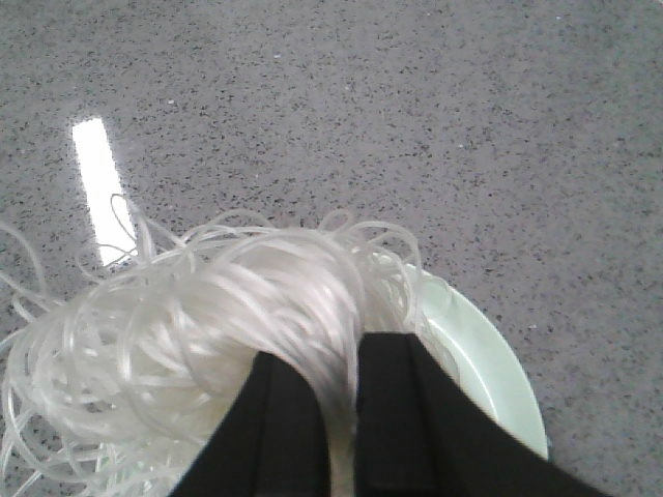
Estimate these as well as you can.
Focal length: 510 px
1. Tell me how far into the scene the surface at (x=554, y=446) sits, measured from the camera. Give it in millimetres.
223 millimetres
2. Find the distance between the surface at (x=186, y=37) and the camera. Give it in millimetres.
419 millimetres
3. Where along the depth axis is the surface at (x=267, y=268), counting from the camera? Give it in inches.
4.9 inches
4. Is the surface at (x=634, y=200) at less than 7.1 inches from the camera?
no
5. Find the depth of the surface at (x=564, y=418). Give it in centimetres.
23.0 centimetres
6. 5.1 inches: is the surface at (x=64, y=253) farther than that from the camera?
yes
